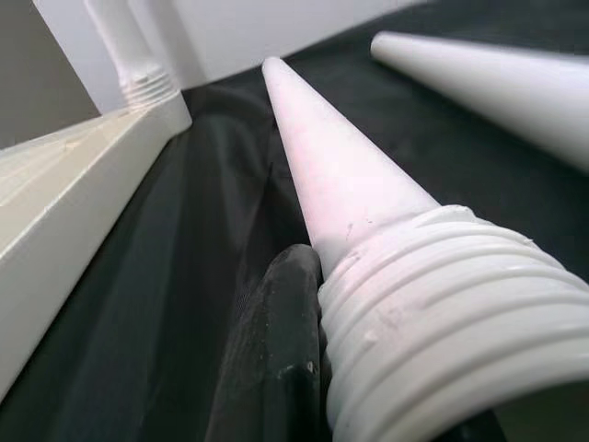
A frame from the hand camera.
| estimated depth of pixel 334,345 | 7 cm |
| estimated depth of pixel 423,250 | 7 cm |
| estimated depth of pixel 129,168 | 30 cm |
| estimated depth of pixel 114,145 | 29 cm |
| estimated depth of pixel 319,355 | 7 cm |
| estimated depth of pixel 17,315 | 17 cm |
